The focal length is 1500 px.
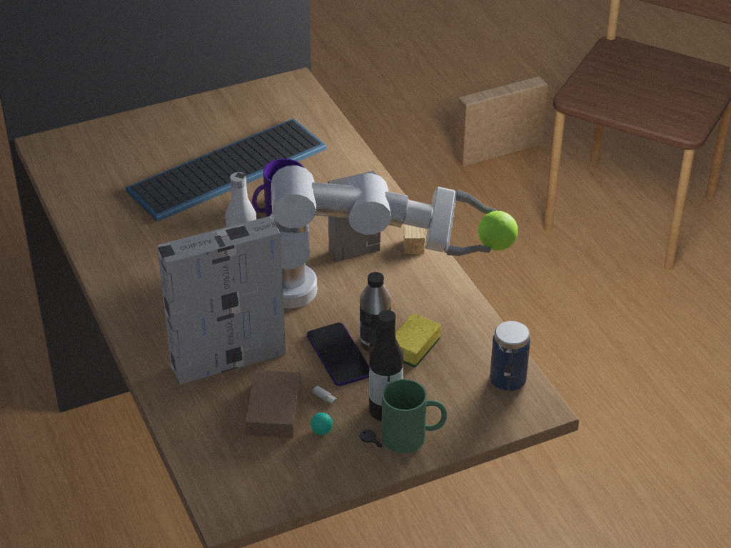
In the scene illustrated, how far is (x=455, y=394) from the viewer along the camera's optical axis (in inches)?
108.30

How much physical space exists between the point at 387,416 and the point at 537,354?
1.552 metres

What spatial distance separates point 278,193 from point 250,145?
55.9cm

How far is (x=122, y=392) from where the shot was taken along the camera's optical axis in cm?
397.1

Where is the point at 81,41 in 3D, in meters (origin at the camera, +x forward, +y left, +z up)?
(3.272, 0.619, 0.507)

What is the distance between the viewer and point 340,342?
111.97 inches

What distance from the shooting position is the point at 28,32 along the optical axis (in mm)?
3204

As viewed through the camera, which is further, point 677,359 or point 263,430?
point 677,359

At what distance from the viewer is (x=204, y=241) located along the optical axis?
8.585 feet

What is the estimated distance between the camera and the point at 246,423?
8.702 ft

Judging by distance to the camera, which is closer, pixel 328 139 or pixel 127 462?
pixel 328 139

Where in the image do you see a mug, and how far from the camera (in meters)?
(407, 415), 2.580 meters

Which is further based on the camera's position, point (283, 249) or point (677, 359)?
point (677, 359)

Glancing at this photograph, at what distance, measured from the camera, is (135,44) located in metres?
3.335

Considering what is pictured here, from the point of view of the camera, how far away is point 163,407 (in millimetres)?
2725

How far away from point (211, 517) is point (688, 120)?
7.026 feet

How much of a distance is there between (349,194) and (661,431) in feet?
4.698

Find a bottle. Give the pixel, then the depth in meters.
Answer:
[384,362], 2.606 meters

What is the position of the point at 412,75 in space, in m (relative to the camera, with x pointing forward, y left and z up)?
(5.125, -0.160, 0.677)
